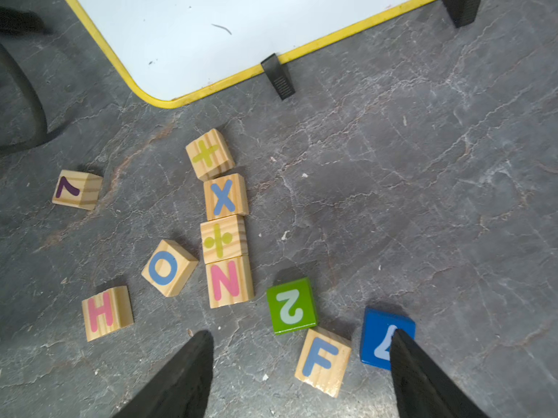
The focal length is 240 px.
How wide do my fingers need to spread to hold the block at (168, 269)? around 3.3 cm
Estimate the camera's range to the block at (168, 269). around 18.7 cm
